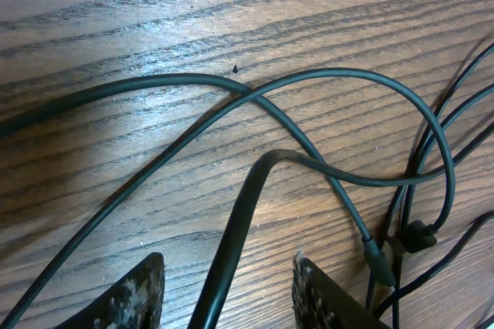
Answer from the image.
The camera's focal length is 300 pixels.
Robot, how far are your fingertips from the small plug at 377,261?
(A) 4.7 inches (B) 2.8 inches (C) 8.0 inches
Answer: A
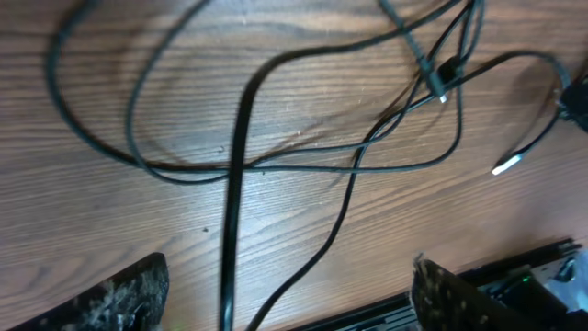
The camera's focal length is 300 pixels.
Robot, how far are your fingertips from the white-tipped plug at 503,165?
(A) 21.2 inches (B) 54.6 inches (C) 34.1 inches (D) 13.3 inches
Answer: D
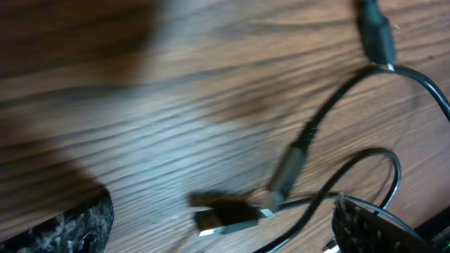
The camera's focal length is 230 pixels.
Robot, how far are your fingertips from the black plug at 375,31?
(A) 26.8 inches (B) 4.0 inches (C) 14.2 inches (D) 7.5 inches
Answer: B
